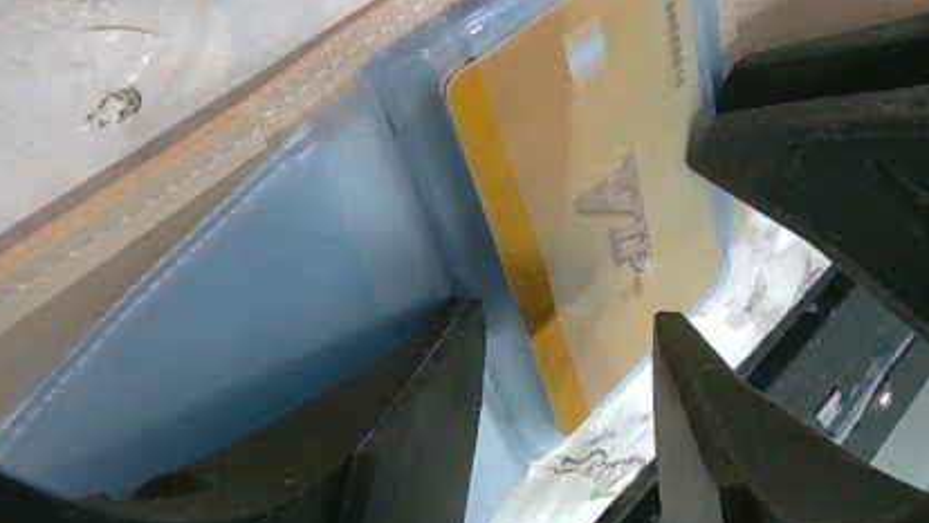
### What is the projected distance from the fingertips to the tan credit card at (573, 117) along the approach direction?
Looks like 2.4 centimeters.

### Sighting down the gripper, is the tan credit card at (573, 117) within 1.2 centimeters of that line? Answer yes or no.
No.

